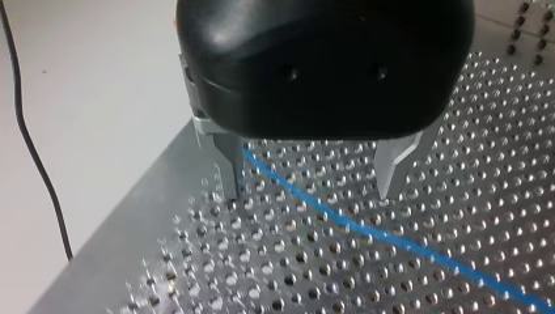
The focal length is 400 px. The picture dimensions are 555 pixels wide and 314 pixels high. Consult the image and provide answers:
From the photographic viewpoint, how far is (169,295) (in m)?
0.29

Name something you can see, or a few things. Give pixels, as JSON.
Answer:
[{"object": "cable", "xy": [365, 229]}]

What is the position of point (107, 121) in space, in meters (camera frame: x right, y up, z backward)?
(-0.162, 0.045, -0.373)

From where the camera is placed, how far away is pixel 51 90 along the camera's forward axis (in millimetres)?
387

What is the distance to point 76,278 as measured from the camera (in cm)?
29.5

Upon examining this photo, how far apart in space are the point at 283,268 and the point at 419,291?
0.10m

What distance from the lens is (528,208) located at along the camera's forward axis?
0.35 m

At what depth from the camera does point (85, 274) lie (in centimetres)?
29.7

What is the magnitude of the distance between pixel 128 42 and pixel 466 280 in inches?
15.70

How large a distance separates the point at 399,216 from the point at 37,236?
0.29m

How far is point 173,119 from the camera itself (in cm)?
37.8

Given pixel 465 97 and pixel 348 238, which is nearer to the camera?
pixel 348 238

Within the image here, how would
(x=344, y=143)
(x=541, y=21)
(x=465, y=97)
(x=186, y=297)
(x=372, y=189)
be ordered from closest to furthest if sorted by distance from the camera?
1. (x=186, y=297)
2. (x=372, y=189)
3. (x=344, y=143)
4. (x=465, y=97)
5. (x=541, y=21)

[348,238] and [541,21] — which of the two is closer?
[348,238]

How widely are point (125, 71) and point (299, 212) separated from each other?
0.23m

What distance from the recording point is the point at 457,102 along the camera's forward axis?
40.8cm

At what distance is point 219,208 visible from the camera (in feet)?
1.08

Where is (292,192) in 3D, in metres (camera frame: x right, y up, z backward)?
(0.009, -0.020, -0.342)
